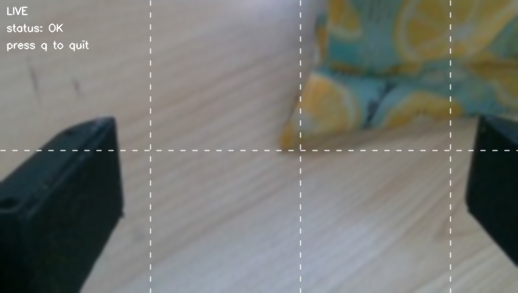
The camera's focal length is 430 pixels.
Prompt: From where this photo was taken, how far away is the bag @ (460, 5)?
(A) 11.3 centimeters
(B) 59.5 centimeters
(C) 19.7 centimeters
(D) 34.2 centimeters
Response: C

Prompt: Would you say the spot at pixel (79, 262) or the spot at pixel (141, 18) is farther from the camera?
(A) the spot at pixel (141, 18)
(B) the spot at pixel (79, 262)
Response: A

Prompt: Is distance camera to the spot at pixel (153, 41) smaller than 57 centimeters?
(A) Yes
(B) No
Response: A

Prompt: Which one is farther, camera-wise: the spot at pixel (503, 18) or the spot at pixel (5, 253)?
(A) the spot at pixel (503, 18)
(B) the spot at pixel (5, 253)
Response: A

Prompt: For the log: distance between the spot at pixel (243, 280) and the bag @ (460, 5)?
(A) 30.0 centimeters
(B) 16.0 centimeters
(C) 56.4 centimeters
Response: B

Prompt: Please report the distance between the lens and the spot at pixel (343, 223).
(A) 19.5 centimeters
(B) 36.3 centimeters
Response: A

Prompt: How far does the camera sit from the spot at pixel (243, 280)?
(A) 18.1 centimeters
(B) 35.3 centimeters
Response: A

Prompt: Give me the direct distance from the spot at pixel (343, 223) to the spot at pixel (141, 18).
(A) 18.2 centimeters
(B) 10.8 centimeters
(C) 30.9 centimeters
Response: A

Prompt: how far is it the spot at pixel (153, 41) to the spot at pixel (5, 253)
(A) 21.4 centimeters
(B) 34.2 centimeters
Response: A

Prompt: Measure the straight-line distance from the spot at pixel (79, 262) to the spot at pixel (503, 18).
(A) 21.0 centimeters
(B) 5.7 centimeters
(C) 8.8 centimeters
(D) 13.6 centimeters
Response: A

